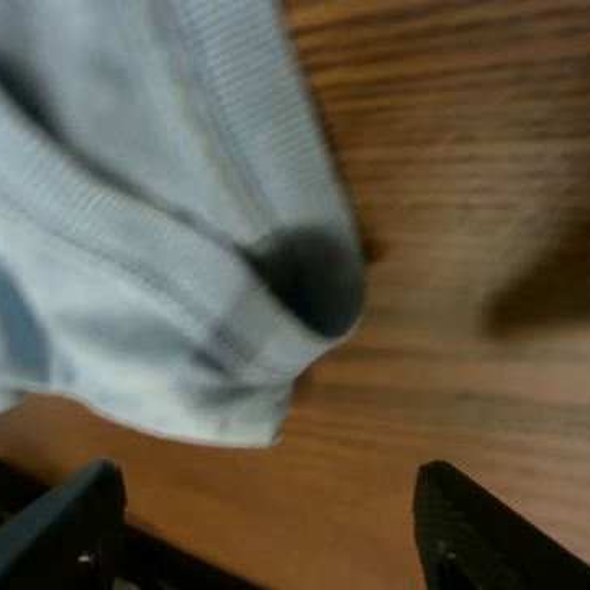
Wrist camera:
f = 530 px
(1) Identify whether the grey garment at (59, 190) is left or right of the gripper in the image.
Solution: Left.
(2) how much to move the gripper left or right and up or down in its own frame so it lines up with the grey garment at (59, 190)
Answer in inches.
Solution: 1.4 in left; 1.9 in up.
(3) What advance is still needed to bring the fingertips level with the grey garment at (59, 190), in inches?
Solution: ~0.8 in.
